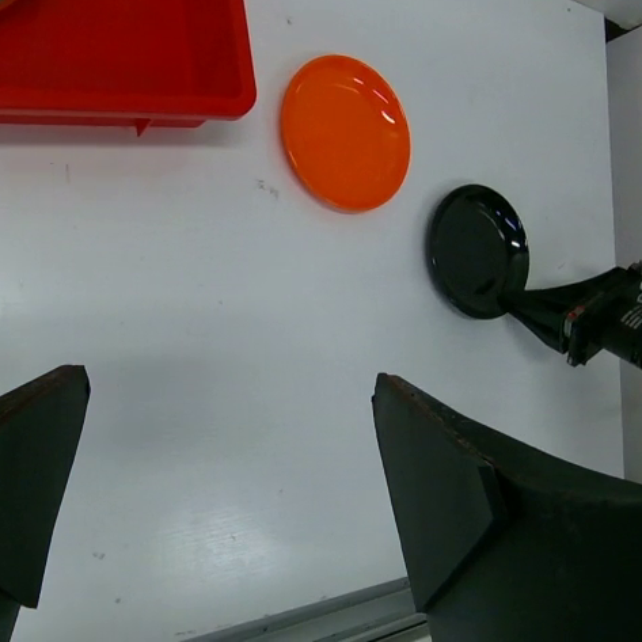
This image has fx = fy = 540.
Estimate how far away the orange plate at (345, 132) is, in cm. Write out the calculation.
Real size ≈ 15.1 cm
Edges: (345, 56), (345, 211)
Size in the image = 211 − 56 = 155 px
Distance = focal length × real size / size in the image = 540 × 15.1 / 155 = 52.6 cm
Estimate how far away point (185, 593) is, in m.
0.437
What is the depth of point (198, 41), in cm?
43.2
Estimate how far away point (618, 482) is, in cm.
7.2
